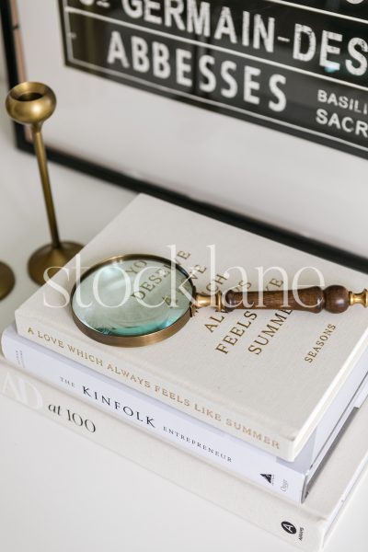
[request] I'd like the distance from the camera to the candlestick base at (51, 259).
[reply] 119.0 centimeters
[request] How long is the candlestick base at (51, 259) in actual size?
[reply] 5.3 centimeters
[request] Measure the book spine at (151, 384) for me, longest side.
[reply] 23.4 centimeters
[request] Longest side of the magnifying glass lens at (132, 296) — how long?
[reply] 9.7 centimeters
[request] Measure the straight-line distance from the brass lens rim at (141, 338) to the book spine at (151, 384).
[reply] 3.6 centimeters
